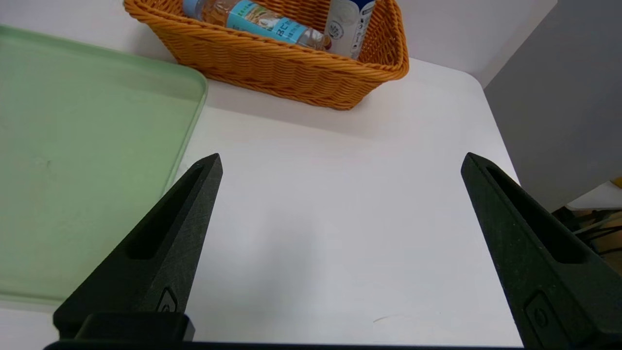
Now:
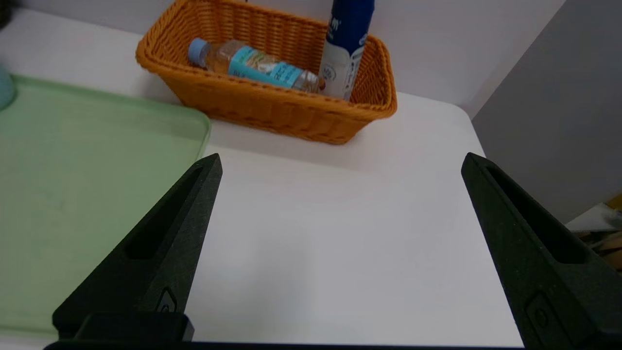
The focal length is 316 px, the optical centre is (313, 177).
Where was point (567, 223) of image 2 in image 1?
[572, 202]
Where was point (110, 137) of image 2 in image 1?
[99, 95]
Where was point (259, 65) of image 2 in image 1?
[260, 20]
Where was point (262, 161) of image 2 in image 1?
[263, 125]
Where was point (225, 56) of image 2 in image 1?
[223, 9]
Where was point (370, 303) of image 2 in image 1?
[375, 274]
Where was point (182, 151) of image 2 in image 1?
[177, 112]
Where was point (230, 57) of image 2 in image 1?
[228, 10]
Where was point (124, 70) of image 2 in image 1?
[113, 24]
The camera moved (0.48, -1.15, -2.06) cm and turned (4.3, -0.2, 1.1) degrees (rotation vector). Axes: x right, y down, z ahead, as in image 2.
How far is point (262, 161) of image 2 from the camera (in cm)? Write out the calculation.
In image 1: (263, 125)
Lens distortion: small
Corrected for the turn = (263, 125) rotated by (-4.3, 0.2, -1.1) degrees = (264, 150)
Parallax in y = 150 - 161 = -11 px
Pixels from centre = 150 - 177 = -27 px
Depth = (focal length · move down - pixels from centre · move ahead) / parallax = (316 · (-1.15) - (-27) · (-2.06)) / (-11) = (-363.4 - 55.62) / (-11) = -419.02 / (-11) = 38.1 cm
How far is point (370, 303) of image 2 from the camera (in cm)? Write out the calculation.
In image 1: (375, 274)
Lens distortion: small
Corrected for the turn = (375, 274) rotated by (-4.3, 0.2, -1.1) degrees = (380, 299)
Parallax in x = 380 - 370 = 10 px
Pixels from centre = 380 - 313 = 67 px
Depth = (focal length · move right - pixels from centre · move ahead) / parallax = (316 · 0.48 - 67 · (-2.06)) / 10 = (151.68 - (-138.02)) / 10 = 289.7 / 10 = 29.0 cm
